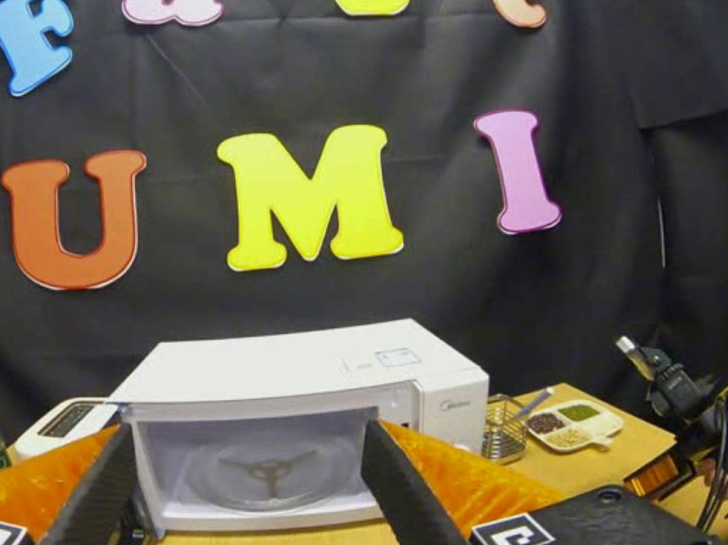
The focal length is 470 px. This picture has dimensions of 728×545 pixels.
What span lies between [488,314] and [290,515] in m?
0.60

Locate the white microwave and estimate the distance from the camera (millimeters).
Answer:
(338, 376), 472 millimeters

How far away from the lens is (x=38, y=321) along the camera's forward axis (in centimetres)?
69.8

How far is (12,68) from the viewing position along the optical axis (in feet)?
2.14

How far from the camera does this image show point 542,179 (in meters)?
0.91

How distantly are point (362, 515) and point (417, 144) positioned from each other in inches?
29.01

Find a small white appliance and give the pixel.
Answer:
[61,422]

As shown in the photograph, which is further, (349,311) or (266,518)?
(349,311)

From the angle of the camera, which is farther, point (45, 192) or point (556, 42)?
point (556, 42)

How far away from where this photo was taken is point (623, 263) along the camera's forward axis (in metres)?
0.97

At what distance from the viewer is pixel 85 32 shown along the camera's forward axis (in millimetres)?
700

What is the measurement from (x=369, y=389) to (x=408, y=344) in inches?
5.56

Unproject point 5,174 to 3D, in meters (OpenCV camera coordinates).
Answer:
(-0.681, -0.204, 0.663)

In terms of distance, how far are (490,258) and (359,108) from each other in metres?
0.42

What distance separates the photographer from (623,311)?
0.98m

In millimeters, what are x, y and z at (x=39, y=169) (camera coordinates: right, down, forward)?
(-608, -214, 690)

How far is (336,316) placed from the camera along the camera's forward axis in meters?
0.85

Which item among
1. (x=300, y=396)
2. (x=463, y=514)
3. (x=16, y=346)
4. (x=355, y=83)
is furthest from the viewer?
(x=355, y=83)

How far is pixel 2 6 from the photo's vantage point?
24.07 inches
